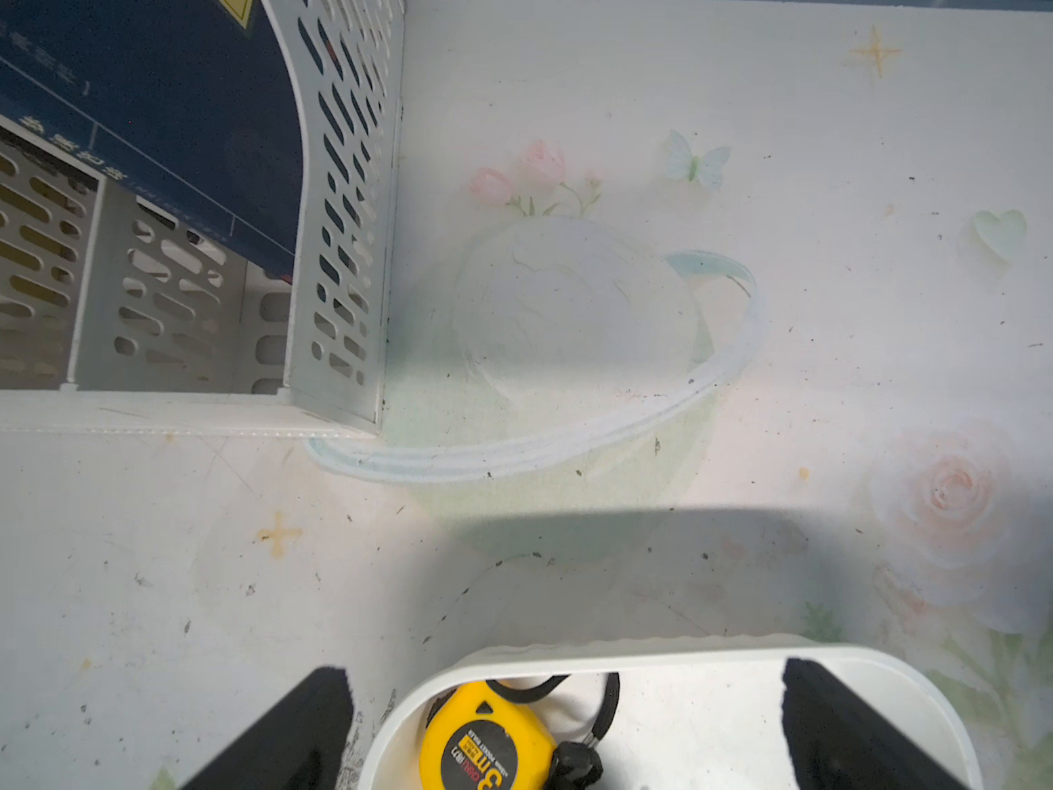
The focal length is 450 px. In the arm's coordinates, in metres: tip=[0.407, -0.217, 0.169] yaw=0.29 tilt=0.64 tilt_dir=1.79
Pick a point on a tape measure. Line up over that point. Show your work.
Tape measure: at (491, 746)
Spot straight below the gripper: (550, 562)
Error right in the picture ≈ -0.027 m
Error up in the picture ≈ -0.073 m
Picture right, in the arm's axes = (cos(yaw), sin(yaw)) = (cos(0.29), sin(0.29)) = (0.958, 0.286)
Picture up, in the arm's axes = (-sin(yaw), cos(yaw)) = (-0.286, 0.958)
Move = error right × picture right + error up × picture up = -0.027 × (0.958, 0.286) + (-0.073) × (-0.286, 0.958) = (-0.005, -0.078) m
Goal = tip + move = (0.407, -0.217) + (-0.005, -0.078) = (0.402, -0.295) m
Distance to move = √((-0.005)² + (-0.078)²) = 0.078 m
Already lined up (within 0.02 m)? 0.078 ≥ 0.02, so no
